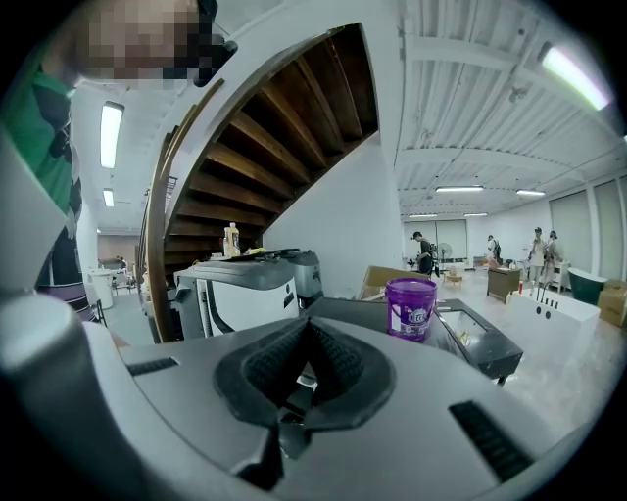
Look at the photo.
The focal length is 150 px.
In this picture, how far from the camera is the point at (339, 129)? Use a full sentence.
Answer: Along the camera's viewing axis, the point at (339, 129) is 53.3 in out.
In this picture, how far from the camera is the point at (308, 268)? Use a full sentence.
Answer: Along the camera's viewing axis, the point at (308, 268) is 53.7 in out.
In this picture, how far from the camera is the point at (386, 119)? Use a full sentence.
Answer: Along the camera's viewing axis, the point at (386, 119) is 44.5 in out.
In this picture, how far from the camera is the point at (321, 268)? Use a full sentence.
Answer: Along the camera's viewing axis, the point at (321, 268) is 70.1 in out.
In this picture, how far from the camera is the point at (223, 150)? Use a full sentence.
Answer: Along the camera's viewing axis, the point at (223, 150) is 35.5 in out.
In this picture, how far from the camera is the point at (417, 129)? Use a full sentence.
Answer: Along the camera's viewing axis, the point at (417, 129) is 55.8 in out.
